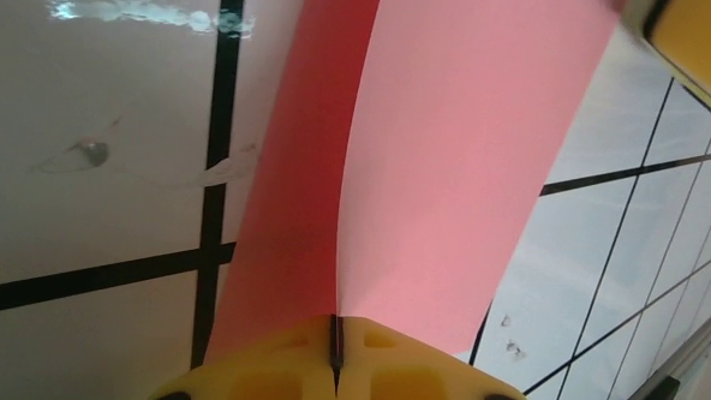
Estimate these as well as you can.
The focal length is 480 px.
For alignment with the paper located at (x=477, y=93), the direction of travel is right.
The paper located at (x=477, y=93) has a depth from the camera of 112 mm.
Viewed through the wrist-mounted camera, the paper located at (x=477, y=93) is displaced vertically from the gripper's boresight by 38 mm up.
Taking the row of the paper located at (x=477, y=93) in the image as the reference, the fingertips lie below it.
